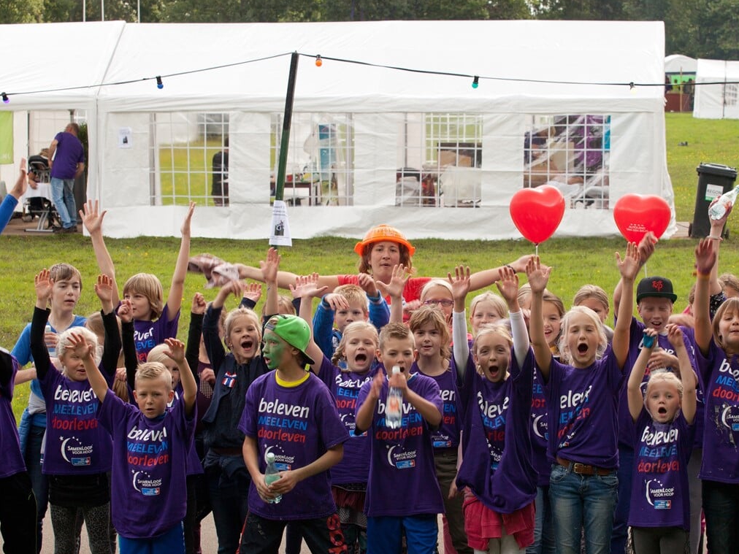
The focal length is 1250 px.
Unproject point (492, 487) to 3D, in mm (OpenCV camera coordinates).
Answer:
(576, 986, 5859)

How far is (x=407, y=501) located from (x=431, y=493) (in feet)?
0.40

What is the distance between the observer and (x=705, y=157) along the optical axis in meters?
33.9

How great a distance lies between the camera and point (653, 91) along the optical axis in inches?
742

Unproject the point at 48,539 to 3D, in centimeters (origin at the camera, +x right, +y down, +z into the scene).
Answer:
(-195, 160, 753)

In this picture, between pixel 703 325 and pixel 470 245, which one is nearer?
pixel 703 325

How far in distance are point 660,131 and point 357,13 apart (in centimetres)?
3831

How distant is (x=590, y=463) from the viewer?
5921 mm

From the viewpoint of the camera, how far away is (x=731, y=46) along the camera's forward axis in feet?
250

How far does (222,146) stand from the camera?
19.1 meters

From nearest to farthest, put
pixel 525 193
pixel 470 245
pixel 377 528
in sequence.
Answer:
pixel 377 528
pixel 525 193
pixel 470 245

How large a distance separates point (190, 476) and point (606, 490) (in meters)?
2.06

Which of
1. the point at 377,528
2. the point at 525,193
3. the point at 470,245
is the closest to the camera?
the point at 377,528

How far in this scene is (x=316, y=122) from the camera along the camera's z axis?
19007mm

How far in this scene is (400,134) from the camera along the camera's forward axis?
1902cm

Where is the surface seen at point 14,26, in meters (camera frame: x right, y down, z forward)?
(-6.12, -4.31, 21.59)

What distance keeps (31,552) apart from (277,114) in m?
13.3

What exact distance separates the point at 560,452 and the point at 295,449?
1274 millimetres

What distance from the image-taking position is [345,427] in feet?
19.9

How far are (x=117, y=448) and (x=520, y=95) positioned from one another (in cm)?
1399

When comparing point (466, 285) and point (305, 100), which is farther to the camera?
point (305, 100)

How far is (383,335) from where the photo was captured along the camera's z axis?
5.88 metres

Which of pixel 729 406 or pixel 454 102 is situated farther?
pixel 454 102
